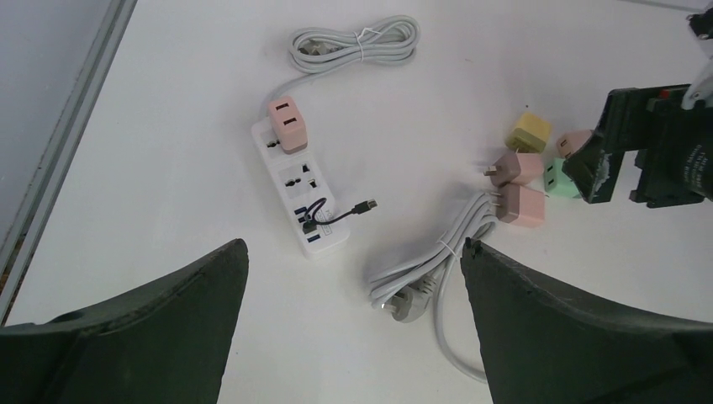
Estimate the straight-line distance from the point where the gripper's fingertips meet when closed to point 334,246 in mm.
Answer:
215

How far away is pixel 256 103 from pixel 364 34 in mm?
160

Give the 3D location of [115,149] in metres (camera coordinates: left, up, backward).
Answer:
(0.266, 0.059, -0.392)

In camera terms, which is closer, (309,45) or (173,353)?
(173,353)

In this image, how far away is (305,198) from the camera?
367 mm

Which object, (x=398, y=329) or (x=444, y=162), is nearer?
(x=398, y=329)

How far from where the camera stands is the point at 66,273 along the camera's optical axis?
34.3cm

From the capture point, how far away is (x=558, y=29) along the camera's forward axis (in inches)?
21.59

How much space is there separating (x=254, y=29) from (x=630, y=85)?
541 millimetres

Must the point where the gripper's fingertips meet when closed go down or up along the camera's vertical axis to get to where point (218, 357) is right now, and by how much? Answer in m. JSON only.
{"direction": "down", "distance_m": 0.032}

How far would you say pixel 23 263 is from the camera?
35.9cm

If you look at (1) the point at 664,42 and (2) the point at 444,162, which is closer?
(2) the point at 444,162

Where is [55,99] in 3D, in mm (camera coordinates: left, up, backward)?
(366, 125, -432)

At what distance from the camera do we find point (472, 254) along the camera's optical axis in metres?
0.134

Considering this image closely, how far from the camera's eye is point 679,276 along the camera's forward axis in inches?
16.55

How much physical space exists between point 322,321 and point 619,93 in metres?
0.323

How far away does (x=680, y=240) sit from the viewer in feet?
1.438

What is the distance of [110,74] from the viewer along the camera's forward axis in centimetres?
42.5

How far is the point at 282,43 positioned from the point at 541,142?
0.351 m

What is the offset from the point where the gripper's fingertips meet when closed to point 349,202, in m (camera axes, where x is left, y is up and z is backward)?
(0.008, 0.019, -0.254)

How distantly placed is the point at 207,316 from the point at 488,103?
0.461m

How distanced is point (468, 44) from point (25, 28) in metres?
0.531

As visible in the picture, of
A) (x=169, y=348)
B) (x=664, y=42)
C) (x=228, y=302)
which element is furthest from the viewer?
(x=664, y=42)

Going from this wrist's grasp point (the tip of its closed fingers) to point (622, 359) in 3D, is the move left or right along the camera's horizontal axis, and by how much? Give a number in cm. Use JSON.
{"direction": "right", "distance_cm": 4.5}

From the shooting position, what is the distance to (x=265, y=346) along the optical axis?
13.40 inches

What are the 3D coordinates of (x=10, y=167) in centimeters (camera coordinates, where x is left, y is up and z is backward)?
(37.2, 3.9, -38.4)

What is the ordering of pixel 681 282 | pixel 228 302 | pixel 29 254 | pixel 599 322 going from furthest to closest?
pixel 681 282 → pixel 29 254 → pixel 228 302 → pixel 599 322
